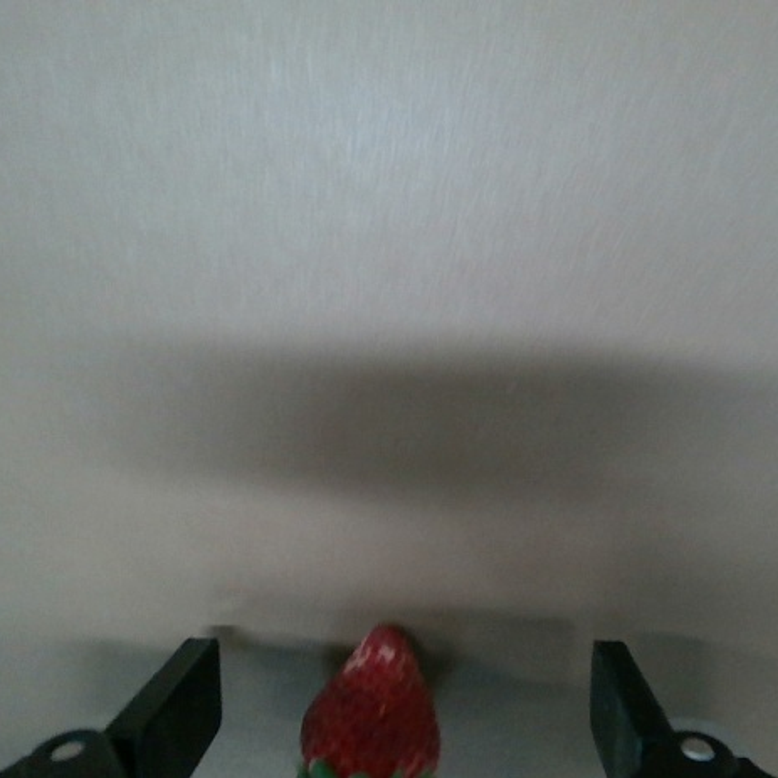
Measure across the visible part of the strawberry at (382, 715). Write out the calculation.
True size ≈ 2.8 cm
Opposite edges: (306, 715), (434, 715)
Size in the image = 434 − 306 = 128 px
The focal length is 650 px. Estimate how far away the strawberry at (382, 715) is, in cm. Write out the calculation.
Depth = focal length × true size ÷ size in the image = 650 × 2.8 ÷ 128 = 14.2 cm
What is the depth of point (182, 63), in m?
0.126
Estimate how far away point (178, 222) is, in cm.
13.2
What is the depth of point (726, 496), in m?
0.146
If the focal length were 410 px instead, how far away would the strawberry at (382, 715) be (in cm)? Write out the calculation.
Depth = focal length × true size ÷ size in the image = 410 × 2.8 ÷ 128 = 9.0 cm
